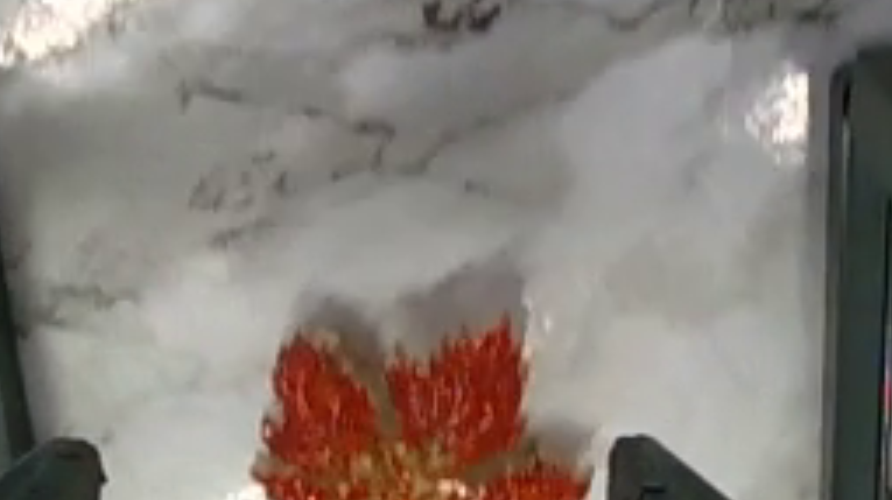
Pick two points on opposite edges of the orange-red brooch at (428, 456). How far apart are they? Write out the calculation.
Actual span ≈ 4.1 cm
Edge pixels: (256, 463), (543, 452)
Span in pixels = √((543 - 256)² + (463 - 452)²) = 287 px
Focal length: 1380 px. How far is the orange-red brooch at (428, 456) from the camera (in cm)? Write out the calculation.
Distance from the camera = focal length · actual span / span in pixels = 1380 · 4.1 / 287 = 19.7 cm
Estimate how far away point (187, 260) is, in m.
0.19
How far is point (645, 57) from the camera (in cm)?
17.1
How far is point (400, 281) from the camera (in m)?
0.19
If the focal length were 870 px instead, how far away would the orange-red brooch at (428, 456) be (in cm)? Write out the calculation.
Distance from the camera = focal length · actual span / span in pixels = 870 · 4.1 / 287 = 12.4 cm
